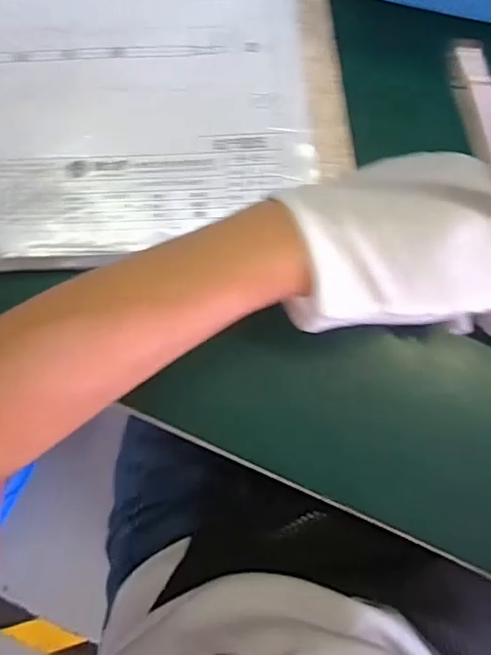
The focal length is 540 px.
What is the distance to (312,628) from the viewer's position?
1.143 ft

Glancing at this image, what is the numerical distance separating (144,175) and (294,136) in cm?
8.8

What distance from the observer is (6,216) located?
0.953 feet

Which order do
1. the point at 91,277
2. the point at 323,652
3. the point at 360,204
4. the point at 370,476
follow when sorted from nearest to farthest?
1. the point at 360,204
2. the point at 91,277
3. the point at 323,652
4. the point at 370,476

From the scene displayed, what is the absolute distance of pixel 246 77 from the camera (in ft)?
0.965

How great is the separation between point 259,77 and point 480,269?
0.178 metres

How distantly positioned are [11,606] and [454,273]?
3.259 feet

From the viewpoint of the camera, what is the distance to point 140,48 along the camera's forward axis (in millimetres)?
296

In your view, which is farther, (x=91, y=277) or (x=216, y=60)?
(x=216, y=60)

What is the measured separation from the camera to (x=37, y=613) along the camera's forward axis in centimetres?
99.8

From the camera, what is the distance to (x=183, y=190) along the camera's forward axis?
292 millimetres

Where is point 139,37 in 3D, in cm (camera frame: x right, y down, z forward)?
(-6.7, -18.0, 29.7)

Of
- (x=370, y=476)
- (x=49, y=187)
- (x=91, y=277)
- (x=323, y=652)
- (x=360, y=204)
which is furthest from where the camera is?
(x=370, y=476)

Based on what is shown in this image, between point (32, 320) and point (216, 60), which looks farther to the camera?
point (216, 60)

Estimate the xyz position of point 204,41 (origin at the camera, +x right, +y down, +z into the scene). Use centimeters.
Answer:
(-2.6, -17.6, 29.6)

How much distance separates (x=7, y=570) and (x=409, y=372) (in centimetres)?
75.1

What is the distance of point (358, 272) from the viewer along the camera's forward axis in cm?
19.8

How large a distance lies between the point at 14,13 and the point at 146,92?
100mm

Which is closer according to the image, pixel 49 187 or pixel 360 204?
pixel 360 204

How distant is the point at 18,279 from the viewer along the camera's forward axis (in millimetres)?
311

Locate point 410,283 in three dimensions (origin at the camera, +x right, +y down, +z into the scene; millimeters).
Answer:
(58, -20, 197)

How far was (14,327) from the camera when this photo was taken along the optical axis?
23.9 cm

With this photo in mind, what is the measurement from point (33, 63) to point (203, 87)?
0.105 meters
